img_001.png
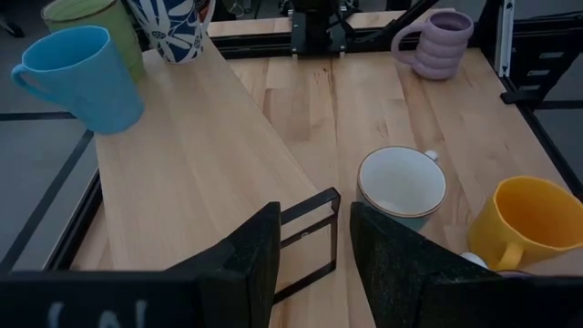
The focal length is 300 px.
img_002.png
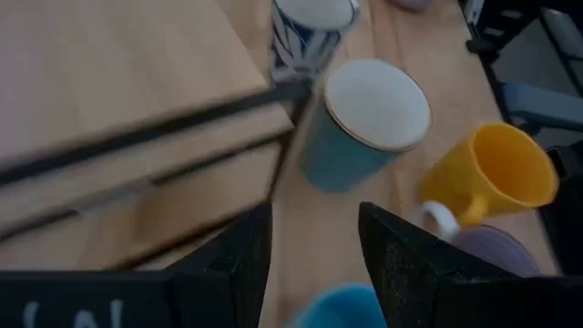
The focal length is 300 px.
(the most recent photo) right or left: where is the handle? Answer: right
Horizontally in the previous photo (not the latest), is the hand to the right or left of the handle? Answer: left
